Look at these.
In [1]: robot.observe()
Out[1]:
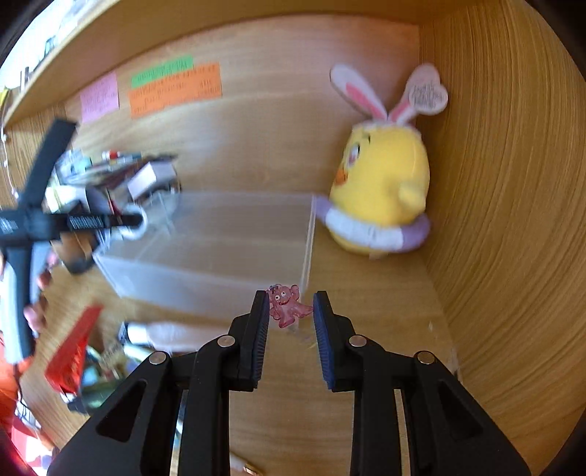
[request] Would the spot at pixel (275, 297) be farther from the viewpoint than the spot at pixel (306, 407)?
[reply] no
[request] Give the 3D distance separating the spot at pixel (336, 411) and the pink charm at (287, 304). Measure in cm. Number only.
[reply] 12
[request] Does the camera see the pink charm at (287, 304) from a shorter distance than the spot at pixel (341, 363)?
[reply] no
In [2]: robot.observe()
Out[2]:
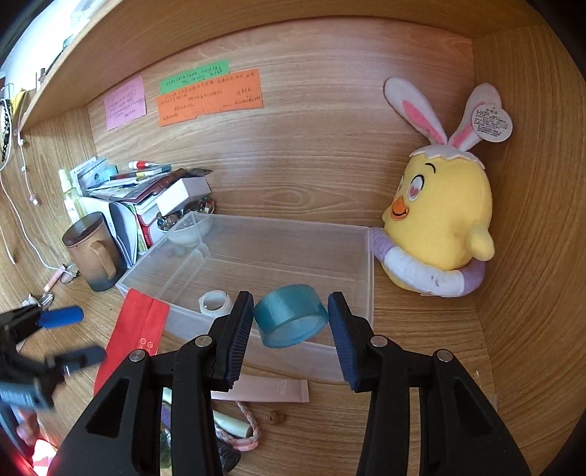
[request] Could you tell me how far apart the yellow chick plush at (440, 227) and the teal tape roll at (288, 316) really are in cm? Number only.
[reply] 17
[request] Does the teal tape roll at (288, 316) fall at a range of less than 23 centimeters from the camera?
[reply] yes
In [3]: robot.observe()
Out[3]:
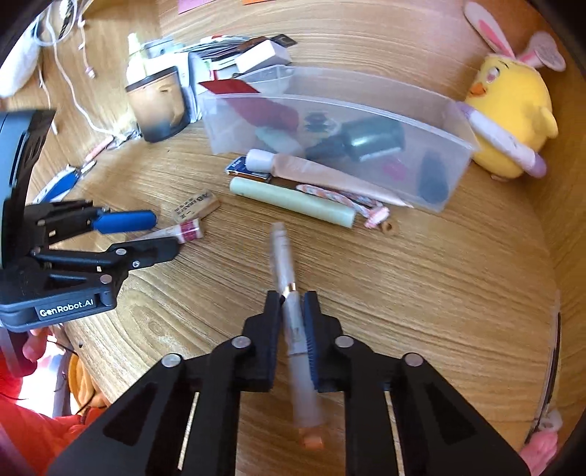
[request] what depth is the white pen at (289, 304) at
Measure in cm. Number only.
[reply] 11
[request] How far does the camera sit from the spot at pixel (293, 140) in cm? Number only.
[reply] 19
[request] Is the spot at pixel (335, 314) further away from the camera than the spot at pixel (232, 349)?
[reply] yes
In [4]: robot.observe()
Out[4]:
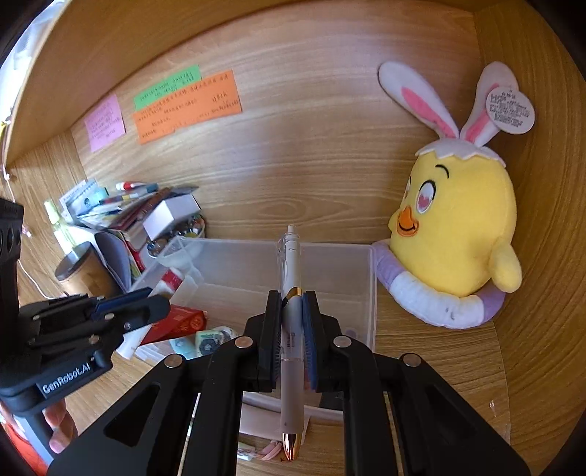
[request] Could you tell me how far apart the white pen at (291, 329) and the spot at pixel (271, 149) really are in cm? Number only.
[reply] 24
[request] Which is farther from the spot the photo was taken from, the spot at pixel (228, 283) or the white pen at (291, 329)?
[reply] spot at pixel (228, 283)
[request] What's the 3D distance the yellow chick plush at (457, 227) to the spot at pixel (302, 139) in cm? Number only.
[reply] 21
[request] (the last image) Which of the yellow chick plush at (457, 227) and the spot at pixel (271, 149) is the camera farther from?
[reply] spot at pixel (271, 149)
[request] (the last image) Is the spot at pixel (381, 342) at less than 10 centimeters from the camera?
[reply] no
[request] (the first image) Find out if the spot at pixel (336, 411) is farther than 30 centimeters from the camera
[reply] no
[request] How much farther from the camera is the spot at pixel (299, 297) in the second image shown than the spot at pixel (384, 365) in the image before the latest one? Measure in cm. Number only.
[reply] 4
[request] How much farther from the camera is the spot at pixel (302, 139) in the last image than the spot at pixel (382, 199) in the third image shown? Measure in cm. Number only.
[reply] 11
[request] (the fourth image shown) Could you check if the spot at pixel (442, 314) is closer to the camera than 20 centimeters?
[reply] yes
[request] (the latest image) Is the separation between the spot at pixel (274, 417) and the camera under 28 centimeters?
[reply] yes
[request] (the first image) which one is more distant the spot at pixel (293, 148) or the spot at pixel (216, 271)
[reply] spot at pixel (293, 148)
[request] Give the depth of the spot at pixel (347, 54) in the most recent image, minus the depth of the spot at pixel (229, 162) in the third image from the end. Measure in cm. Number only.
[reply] -17
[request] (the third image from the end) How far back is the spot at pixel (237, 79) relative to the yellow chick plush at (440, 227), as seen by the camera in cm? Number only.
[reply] 9
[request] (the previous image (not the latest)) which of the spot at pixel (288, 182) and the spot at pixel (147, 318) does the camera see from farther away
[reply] spot at pixel (288, 182)
